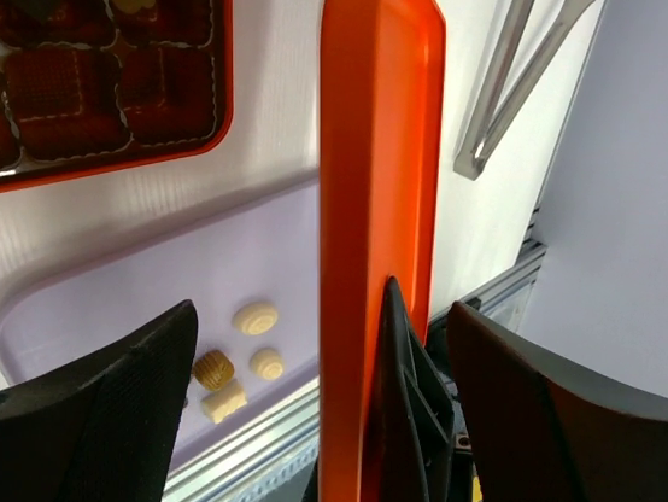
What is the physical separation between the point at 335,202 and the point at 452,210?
1.521 ft

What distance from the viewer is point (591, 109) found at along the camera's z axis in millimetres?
706

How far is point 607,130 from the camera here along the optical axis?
700mm

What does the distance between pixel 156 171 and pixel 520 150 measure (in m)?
0.470

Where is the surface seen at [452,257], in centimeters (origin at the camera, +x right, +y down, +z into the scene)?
(15.1, 0.9, 60.1)

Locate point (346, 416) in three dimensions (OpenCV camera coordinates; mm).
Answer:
(3, 41, 118)

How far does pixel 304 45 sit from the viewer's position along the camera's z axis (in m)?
0.307

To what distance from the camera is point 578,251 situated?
795 mm

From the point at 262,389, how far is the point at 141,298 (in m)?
0.179

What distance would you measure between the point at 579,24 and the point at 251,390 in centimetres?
54.9

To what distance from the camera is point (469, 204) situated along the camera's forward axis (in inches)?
22.29

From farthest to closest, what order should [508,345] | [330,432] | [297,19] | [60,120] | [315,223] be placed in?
[315,223] → [297,19] → [60,120] → [330,432] → [508,345]

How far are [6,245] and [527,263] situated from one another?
748mm

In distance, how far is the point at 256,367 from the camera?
0.415 m

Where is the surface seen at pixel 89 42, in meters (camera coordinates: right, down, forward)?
(-0.107, -0.091, 0.205)

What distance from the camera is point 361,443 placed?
0.120 m

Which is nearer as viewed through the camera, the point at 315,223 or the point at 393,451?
the point at 393,451

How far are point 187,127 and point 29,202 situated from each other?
0.090m

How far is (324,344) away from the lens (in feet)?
0.374

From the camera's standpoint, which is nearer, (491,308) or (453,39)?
(453,39)

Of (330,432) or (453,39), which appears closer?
(330,432)

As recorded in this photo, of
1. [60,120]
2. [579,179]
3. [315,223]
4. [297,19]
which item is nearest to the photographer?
[60,120]

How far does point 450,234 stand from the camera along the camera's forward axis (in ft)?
1.864
